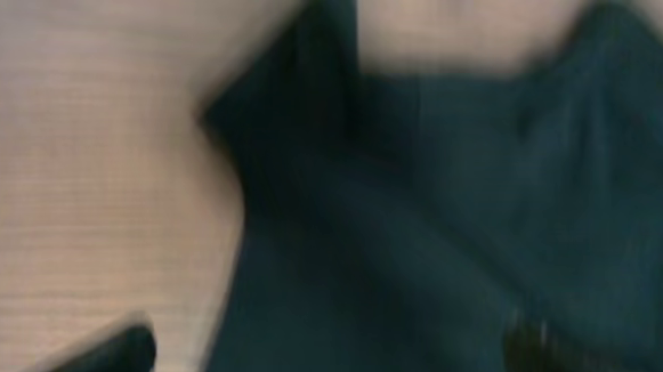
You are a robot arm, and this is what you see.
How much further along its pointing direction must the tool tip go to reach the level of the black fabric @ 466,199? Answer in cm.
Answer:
16.1 cm
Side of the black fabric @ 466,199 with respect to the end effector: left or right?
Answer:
right
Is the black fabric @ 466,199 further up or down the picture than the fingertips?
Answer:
up
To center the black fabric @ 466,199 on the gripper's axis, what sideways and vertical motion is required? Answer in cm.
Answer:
9.4 cm to the right, 3.6 cm down
